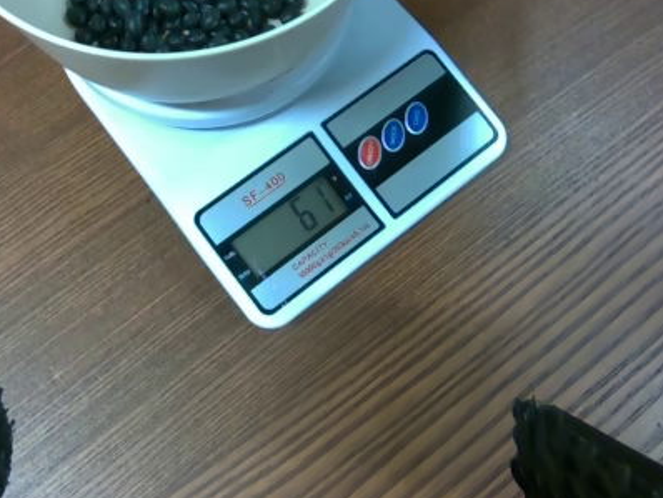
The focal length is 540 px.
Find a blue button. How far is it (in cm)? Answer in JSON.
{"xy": [415, 112], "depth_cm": 25.4}
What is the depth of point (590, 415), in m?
0.243
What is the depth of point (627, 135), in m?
0.277
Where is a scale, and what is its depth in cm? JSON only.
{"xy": [297, 170], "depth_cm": 24.5}
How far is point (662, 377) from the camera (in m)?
0.248
